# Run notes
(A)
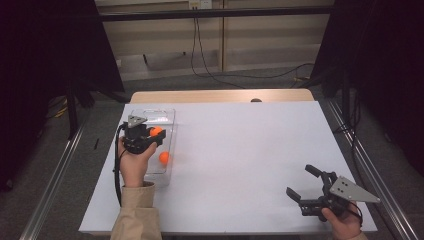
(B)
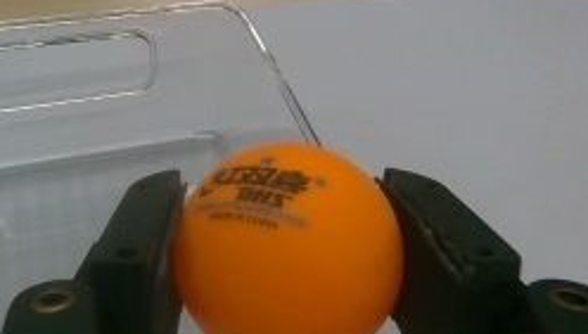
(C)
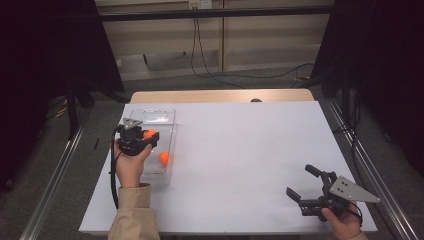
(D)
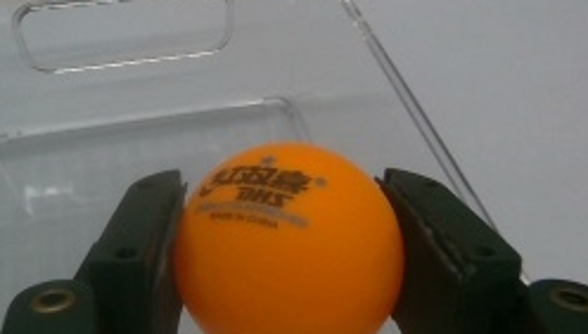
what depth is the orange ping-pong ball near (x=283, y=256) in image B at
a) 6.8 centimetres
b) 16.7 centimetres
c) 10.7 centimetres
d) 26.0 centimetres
a) 6.8 centimetres
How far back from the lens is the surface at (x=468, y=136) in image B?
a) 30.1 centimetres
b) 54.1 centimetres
a) 30.1 centimetres
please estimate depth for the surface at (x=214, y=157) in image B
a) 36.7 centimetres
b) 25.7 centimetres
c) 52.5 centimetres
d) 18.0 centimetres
b) 25.7 centimetres
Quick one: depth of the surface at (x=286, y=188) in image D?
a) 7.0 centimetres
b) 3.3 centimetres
a) 7.0 centimetres
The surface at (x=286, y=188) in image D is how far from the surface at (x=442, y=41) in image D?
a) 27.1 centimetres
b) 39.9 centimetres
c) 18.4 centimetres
a) 27.1 centimetres
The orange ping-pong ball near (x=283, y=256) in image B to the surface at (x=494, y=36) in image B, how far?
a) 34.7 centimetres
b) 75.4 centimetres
a) 34.7 centimetres
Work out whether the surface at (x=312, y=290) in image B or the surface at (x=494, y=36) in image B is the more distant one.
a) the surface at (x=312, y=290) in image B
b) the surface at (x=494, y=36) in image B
b) the surface at (x=494, y=36) in image B
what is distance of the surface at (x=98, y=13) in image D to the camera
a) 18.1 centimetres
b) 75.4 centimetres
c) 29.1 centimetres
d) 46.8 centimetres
c) 29.1 centimetres
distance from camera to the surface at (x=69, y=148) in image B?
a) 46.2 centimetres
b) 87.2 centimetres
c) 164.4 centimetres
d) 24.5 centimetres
d) 24.5 centimetres
